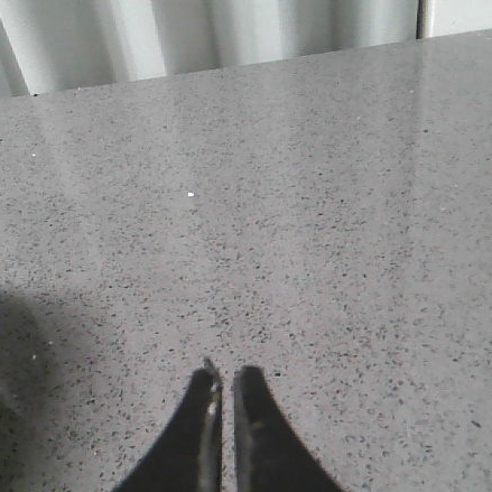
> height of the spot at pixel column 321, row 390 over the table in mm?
0 mm
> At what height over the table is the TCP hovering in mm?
119 mm
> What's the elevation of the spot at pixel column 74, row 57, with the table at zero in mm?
28 mm
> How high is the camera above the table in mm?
216 mm
